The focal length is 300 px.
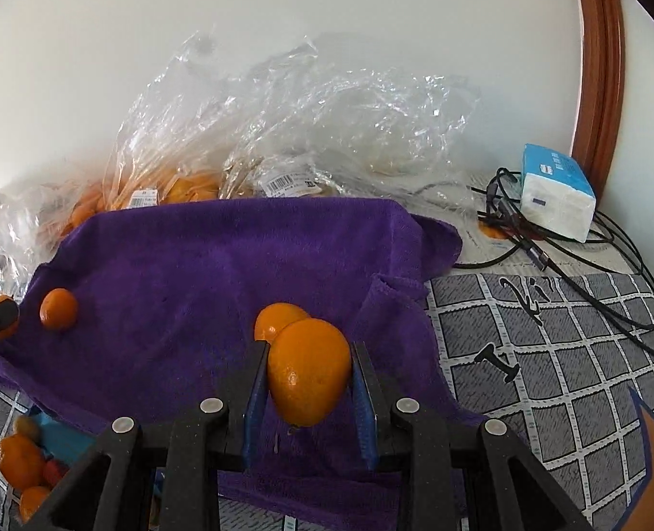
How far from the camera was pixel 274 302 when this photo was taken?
0.20m

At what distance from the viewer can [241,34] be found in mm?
265

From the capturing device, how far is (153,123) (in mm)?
291

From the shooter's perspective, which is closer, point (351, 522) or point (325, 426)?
point (351, 522)

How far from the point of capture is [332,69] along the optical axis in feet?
0.92

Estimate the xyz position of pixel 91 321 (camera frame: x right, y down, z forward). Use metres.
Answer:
(-0.198, 0.046, 0.188)

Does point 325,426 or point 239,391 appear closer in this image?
point 239,391

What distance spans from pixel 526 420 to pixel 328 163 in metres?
0.26

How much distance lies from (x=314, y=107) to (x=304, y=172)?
0.08m

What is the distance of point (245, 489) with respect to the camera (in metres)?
0.09

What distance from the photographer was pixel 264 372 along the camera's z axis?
9.3 cm

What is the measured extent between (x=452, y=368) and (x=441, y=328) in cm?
2.9

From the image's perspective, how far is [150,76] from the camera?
284 millimetres

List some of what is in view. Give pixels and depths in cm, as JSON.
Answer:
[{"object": "purple towel", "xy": [208, 273], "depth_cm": 22.3}, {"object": "resting fruit", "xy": [275, 320], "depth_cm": 15.4}]

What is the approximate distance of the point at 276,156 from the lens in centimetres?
27.9

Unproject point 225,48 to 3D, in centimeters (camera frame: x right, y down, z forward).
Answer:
(-11.8, -26.7, 27.4)

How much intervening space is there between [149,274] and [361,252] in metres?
0.18

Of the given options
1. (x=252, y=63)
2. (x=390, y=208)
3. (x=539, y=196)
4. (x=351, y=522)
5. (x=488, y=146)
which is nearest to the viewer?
(x=351, y=522)
